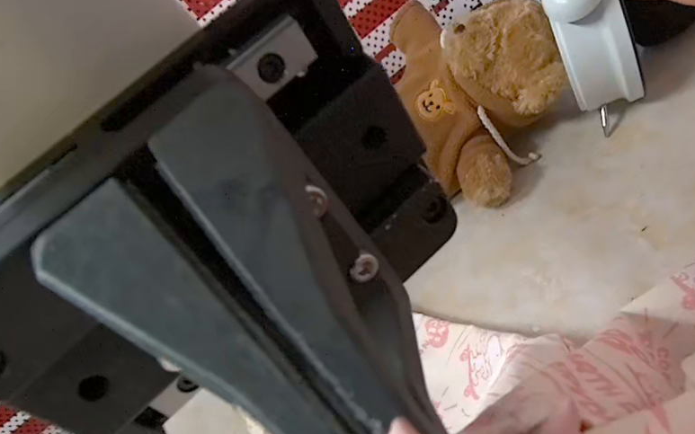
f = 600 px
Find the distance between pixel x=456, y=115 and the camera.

559 millimetres

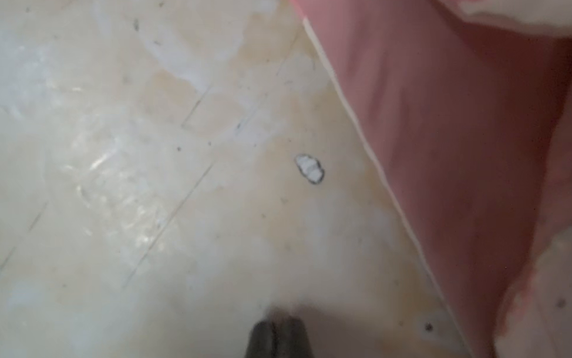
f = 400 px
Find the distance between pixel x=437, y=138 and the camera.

98 millimetres

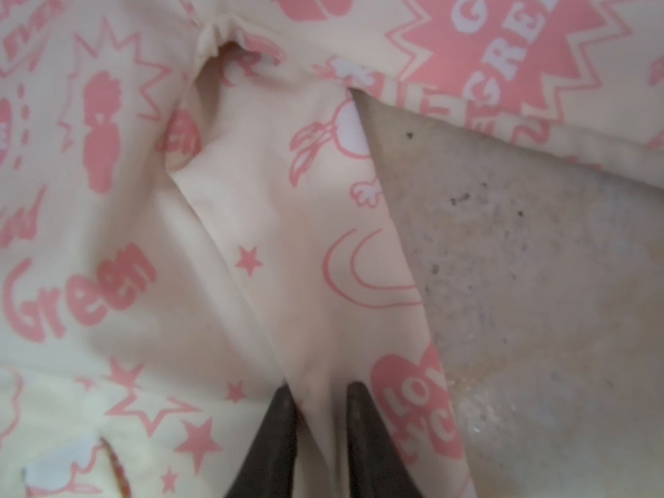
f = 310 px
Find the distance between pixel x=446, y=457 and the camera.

87 millimetres

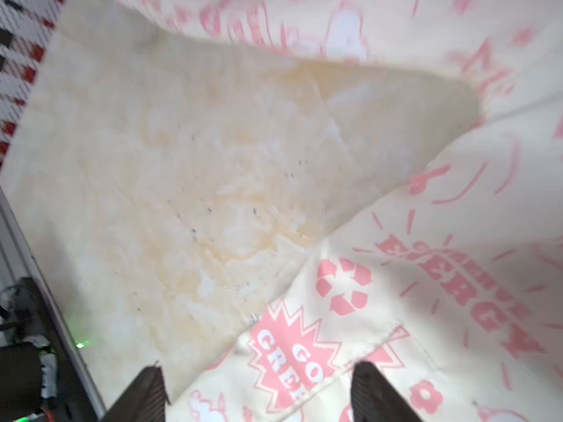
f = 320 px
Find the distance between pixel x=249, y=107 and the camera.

215 millimetres

